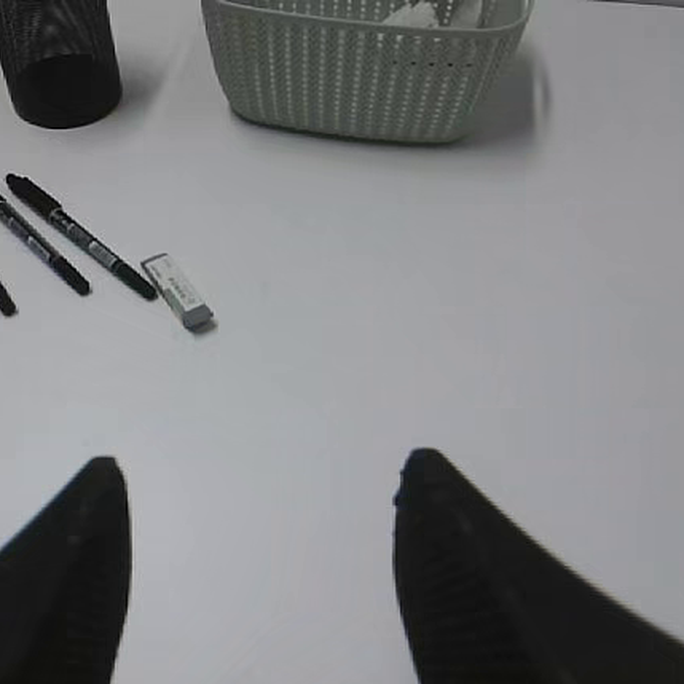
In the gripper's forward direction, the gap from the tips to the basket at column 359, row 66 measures 38.2 cm.
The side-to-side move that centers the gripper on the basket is 6.1 cm right.
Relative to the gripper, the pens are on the left.
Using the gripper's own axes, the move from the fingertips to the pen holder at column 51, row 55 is 12.2 cm left, 4.1 cm up and 41.2 cm forward.
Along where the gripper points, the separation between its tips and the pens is 33.6 cm.
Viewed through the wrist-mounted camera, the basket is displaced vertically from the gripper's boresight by 3.7 cm up.
